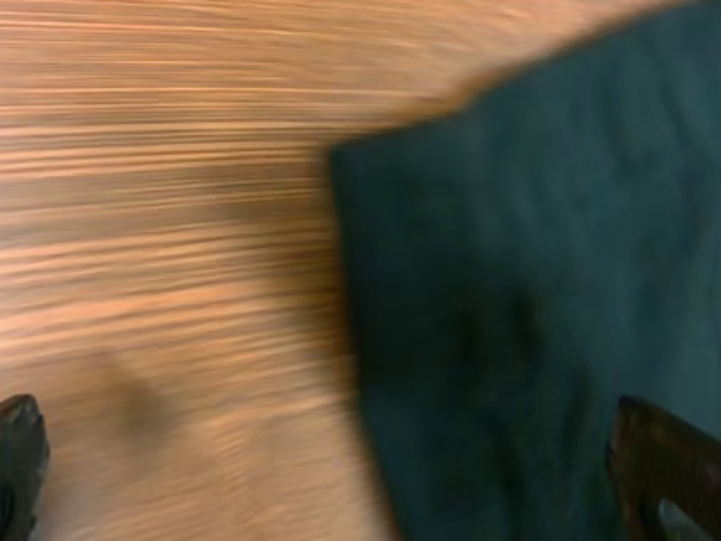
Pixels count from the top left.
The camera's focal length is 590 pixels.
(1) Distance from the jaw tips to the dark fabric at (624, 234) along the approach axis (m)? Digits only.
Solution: 0.10
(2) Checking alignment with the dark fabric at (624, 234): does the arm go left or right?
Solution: right
